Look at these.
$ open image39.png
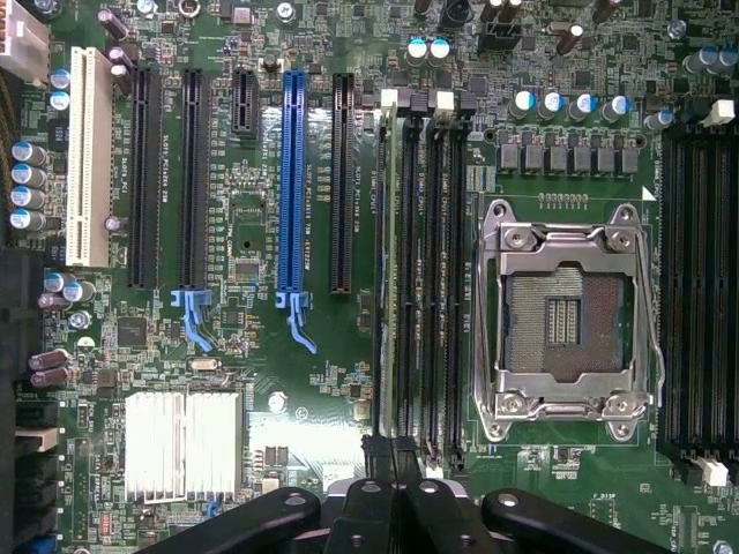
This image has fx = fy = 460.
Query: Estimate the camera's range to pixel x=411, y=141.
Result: 19.4 cm.
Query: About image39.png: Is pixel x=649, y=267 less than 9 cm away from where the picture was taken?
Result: No.
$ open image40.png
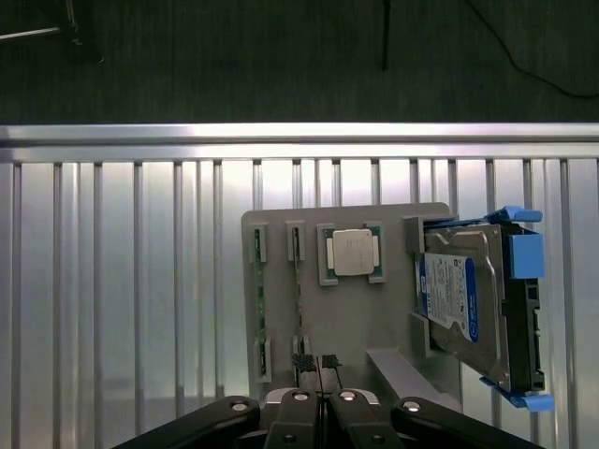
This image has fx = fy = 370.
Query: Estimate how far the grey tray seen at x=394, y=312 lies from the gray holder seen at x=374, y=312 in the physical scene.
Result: 2.0 cm.
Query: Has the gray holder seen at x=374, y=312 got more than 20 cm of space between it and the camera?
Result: Yes.
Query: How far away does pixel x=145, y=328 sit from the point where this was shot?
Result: 35.8 cm.
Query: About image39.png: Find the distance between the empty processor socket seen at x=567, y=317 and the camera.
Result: 19.7 cm.
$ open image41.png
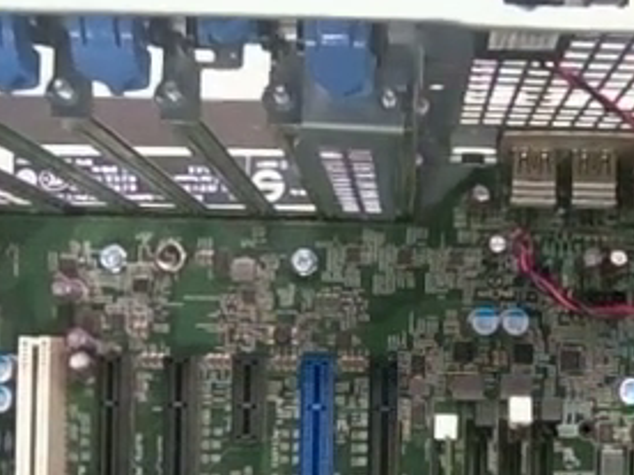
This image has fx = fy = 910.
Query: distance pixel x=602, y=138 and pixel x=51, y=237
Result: 17.1 cm.
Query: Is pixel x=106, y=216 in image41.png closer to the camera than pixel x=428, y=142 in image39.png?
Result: No.
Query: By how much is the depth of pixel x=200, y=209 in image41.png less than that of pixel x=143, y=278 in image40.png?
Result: 7.3 cm.
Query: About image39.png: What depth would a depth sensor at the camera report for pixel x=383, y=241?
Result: 19.2 cm.
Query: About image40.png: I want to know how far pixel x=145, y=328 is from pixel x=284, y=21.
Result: 121.3 cm.
